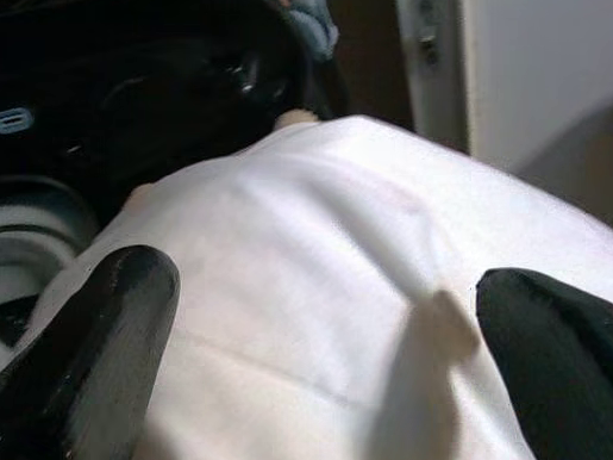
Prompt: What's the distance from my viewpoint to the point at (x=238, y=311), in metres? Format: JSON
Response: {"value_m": 0.112}

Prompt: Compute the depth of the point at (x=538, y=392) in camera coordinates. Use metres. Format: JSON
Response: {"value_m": 0.083}

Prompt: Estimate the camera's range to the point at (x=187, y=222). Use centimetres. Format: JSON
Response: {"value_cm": 13.1}

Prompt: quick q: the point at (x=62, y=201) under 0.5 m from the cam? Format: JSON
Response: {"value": true}

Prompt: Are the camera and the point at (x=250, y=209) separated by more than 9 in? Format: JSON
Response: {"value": false}

